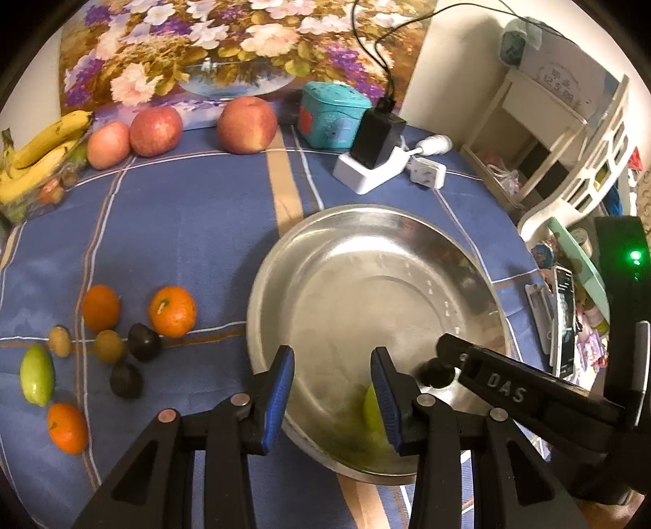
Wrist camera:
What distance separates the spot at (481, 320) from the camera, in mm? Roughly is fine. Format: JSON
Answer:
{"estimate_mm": 217}
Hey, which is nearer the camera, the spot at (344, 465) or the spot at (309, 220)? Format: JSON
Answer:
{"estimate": "spot at (344, 465)"}
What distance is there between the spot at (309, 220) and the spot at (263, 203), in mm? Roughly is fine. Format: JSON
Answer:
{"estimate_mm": 65}
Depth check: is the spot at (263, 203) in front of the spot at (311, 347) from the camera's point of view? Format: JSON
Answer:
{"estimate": false}
